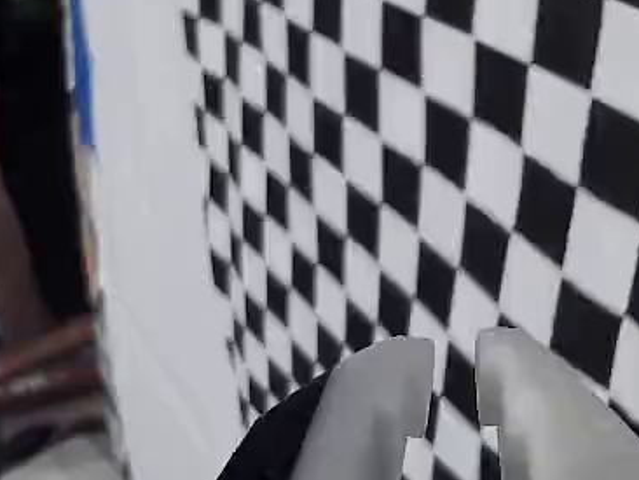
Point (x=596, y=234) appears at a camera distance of 19.1 centimeters.
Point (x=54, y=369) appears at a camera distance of 129.9 centimeters.
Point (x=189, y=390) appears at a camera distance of 51.4 centimeters.
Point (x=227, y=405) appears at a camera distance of 45.4 centimeters.
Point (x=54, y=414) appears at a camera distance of 139.1 centimeters.
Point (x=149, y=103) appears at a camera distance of 46.4 centimeters.
